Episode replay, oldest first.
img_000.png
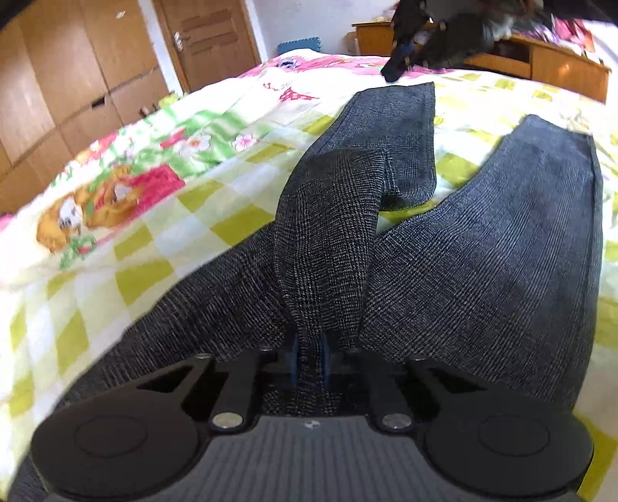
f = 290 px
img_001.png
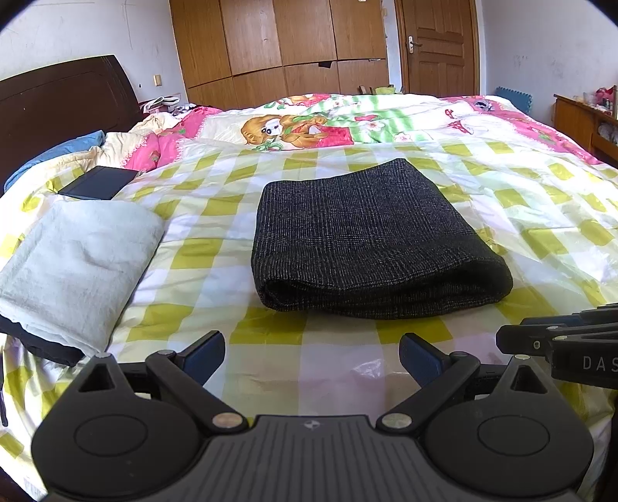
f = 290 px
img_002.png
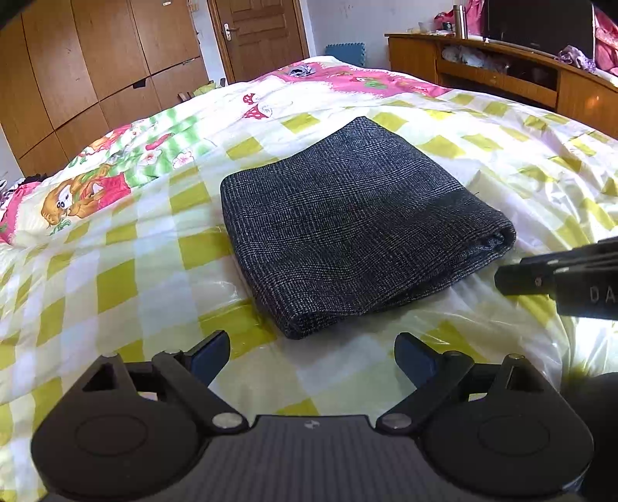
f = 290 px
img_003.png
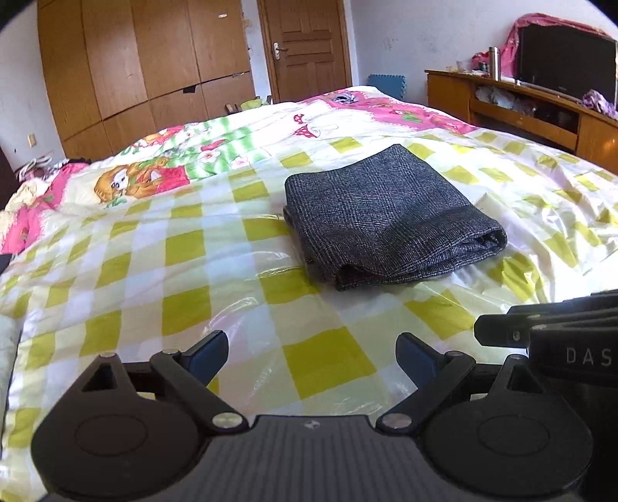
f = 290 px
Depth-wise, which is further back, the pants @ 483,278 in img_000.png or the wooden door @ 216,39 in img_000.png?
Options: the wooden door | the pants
the wooden door
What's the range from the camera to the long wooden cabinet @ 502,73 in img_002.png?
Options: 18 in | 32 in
32 in
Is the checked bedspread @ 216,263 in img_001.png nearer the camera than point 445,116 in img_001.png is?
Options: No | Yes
Yes
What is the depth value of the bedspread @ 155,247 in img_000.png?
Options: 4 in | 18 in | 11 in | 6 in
11 in
